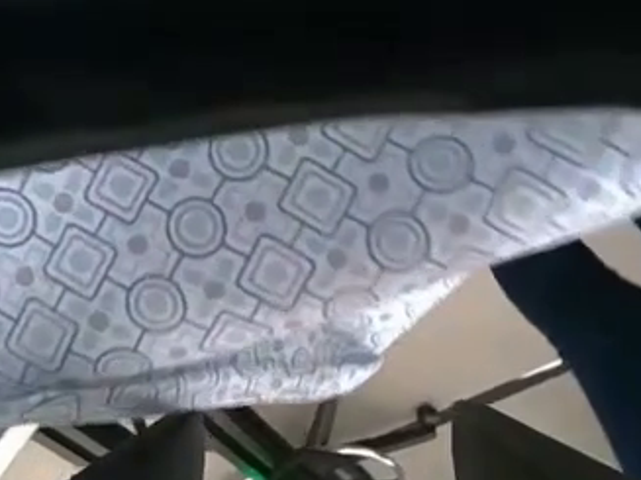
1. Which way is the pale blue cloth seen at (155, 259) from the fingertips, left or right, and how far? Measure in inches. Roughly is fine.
1 left
